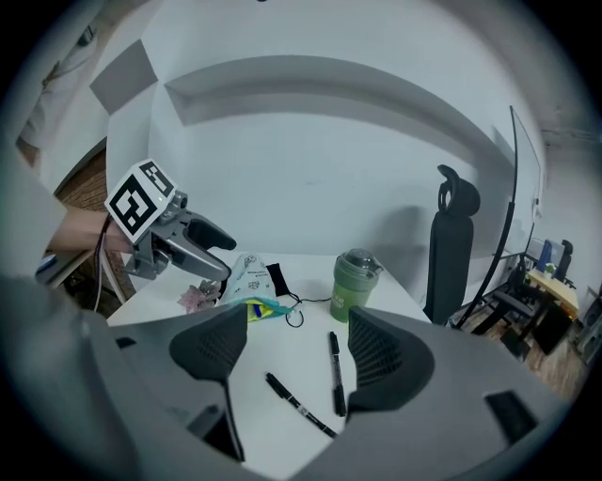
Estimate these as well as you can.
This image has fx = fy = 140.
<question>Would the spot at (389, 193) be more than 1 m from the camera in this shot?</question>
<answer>No</answer>
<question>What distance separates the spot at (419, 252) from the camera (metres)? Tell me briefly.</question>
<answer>Close to 0.679 m.</answer>
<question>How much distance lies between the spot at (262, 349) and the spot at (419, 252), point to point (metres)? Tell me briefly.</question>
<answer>That's roughly 0.899 m.</answer>
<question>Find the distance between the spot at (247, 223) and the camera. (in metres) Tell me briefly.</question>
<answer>0.604 m or so.</answer>
